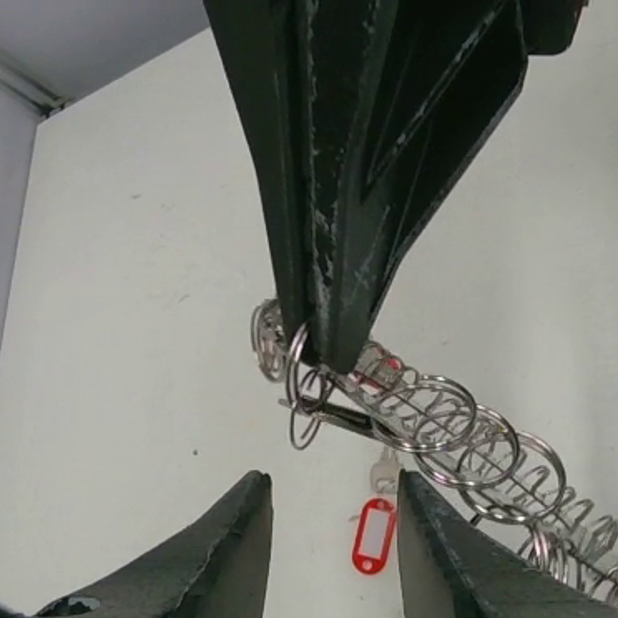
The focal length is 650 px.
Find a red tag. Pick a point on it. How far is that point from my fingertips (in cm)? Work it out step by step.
Where the fingertips would meet: at (336, 484), depth ~ 14.9 cm
Red tag: at (374, 539), depth ~ 42.0 cm
Forward = object depth - fingertip depth = 42.0 - 14.9 = 27.1 cm
Right of the fingertips ~ 2.4 cm
Down from the fingertips ~ 6.8 cm
Total distance = sqrt(forward**2 + right**2 + down**2) = sqrt(27.1**2 + 2.4**2 + 6.8**2) = 28.0 cm
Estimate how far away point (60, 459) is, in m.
0.617
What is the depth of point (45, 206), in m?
0.732
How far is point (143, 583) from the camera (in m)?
0.082
